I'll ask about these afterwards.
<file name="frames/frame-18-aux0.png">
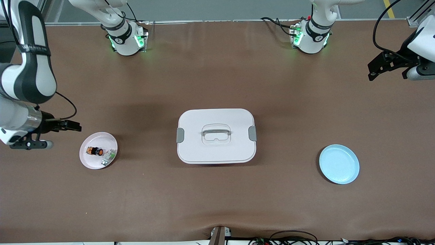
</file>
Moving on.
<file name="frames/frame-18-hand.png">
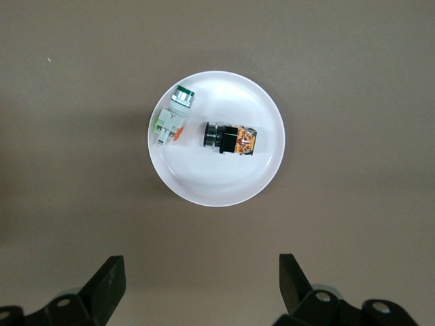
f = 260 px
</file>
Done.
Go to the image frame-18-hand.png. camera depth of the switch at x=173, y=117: 32.8 cm.
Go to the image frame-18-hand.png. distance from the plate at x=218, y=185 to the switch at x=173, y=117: 11.8 cm.
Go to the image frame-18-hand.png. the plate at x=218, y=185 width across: 18.4 cm.
